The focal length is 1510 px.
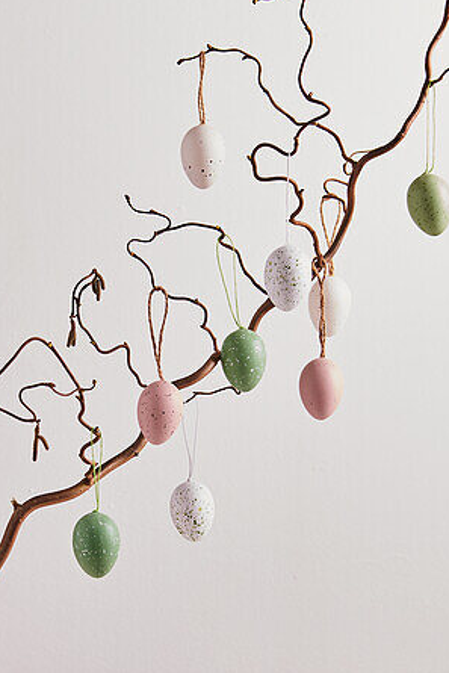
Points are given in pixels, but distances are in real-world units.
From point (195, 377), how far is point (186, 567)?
0.63 metres

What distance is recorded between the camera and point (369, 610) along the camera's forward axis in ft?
6.75

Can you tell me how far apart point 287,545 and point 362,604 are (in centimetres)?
13

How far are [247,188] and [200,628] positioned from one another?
0.60 m

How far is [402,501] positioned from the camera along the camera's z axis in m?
2.09

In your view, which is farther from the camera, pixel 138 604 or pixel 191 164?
pixel 138 604

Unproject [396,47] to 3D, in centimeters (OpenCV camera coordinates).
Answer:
(23, -39, 214)

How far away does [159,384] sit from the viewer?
56.3 inches

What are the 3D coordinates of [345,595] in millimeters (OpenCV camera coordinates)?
(166, 353, 2058)

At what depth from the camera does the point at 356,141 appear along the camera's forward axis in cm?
212

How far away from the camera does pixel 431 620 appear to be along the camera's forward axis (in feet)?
6.78

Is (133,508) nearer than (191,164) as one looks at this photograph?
No

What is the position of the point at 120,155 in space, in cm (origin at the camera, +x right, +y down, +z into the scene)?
(-14, -25, 207)

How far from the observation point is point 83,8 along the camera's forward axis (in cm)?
209

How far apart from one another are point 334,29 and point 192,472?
638mm

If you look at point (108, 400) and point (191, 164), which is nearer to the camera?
point (191, 164)

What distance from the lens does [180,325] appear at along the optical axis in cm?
206

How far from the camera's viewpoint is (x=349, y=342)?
2.10 meters

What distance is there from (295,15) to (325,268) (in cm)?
71

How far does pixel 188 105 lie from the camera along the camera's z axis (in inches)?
82.2

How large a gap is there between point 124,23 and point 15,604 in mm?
803
